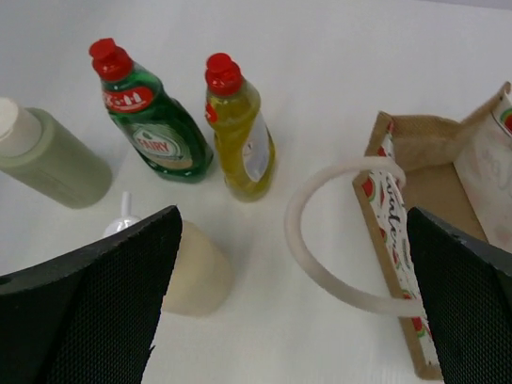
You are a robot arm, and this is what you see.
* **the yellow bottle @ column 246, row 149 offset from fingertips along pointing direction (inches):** 6
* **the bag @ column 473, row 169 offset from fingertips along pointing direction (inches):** 7
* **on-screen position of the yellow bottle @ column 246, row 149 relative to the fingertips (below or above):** above
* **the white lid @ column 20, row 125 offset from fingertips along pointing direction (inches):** 6
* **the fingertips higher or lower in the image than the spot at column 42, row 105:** lower
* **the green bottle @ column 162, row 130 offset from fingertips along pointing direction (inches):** 7
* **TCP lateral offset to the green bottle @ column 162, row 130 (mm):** left 134
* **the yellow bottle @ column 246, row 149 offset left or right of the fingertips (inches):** left 2
